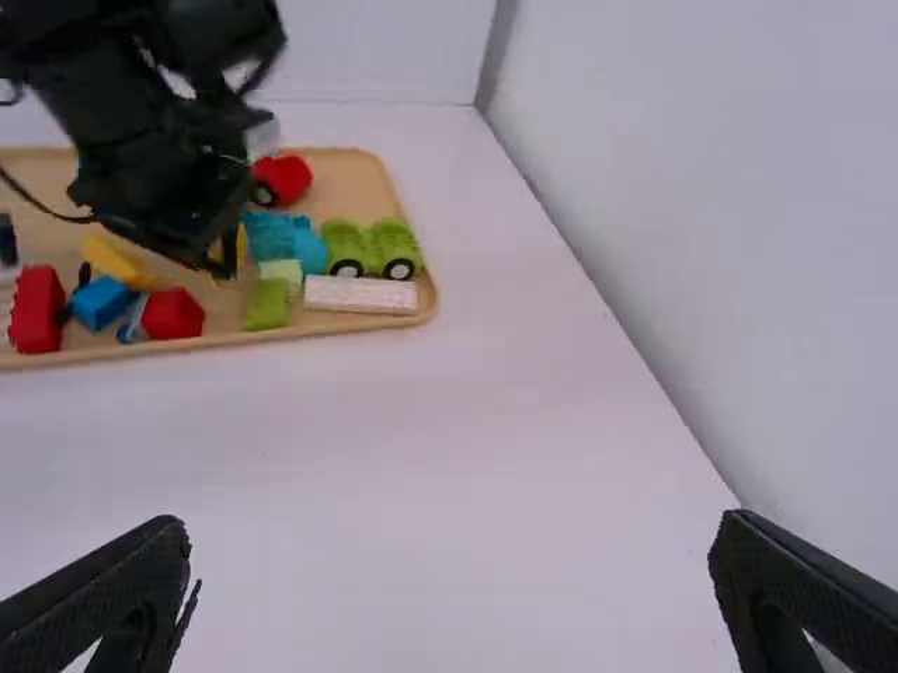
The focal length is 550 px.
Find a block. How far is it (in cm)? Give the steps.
Pixel: (329, 293)
Edges: (304, 292), (416, 298)
Span in pixels = √((416 - 304)² + (298 - 292)²) = 112 px
Actual span ≈ 9.5 cm
Distance from the camera = focal length · actual span / span in pixels = 550 · 9.5 / 112 = 46.7 cm
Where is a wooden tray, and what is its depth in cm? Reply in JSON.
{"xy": [354, 188], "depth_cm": 59.2}
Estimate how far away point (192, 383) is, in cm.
40.4
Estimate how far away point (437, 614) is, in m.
0.33
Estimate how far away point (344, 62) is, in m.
0.68
